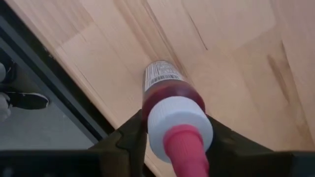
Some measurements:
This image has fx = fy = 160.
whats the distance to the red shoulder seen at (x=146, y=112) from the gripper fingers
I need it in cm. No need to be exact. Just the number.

3

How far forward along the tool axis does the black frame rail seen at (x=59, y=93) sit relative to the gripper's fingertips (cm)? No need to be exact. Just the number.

5

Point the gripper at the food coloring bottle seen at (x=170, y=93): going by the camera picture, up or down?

up

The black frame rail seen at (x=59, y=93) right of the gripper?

No

